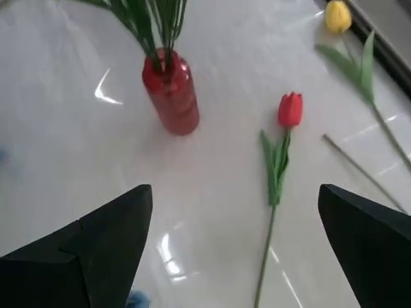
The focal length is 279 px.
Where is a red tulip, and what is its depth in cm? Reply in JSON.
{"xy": [290, 109], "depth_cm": 36.2}
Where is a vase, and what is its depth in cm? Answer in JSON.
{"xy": [172, 95], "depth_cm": 28.0}
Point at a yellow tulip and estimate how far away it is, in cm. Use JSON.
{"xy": [336, 16], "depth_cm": 40.8}
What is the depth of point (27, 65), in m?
0.43
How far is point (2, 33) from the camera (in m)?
0.45
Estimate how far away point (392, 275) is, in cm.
7.1
